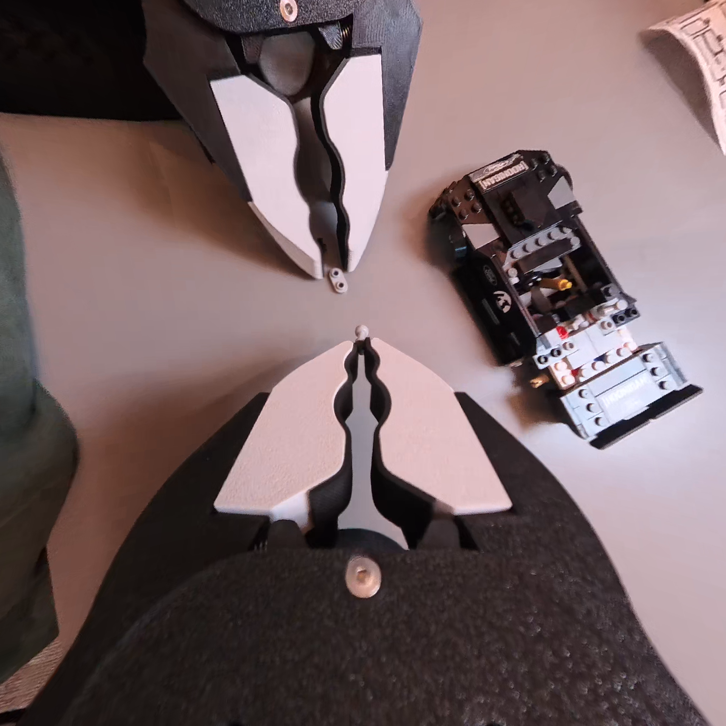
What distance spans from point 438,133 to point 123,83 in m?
0.19

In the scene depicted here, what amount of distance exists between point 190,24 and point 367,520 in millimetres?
222

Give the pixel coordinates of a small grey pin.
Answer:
[360,332]

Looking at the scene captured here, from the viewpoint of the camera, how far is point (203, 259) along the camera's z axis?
186 mm

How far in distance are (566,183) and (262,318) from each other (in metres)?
0.19

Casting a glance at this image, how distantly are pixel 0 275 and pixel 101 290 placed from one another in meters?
0.04

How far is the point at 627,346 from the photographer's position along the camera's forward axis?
0.17 m

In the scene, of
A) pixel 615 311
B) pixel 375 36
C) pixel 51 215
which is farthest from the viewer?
pixel 51 215

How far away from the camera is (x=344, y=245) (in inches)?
6.59

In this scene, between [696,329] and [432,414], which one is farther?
[696,329]

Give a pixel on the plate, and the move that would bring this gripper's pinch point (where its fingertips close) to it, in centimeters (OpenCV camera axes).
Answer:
(338, 283), offset (-1.4, -4.0, 4.0)

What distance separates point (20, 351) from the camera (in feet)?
0.54

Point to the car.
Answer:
(557, 298)

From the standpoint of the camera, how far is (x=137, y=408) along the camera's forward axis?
17.7 cm

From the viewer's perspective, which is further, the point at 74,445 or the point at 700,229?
the point at 700,229

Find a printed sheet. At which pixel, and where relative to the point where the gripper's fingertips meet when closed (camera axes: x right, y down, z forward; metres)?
(699, 59), offset (0.214, -0.185, 0.049)

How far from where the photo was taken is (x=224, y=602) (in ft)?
0.15

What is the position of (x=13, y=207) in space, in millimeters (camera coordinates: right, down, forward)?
(-211, -94, 184)

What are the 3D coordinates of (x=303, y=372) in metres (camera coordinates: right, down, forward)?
(-0.020, 0.003, 0.105)

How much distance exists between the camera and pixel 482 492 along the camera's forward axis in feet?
0.22

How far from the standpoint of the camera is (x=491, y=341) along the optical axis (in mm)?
186
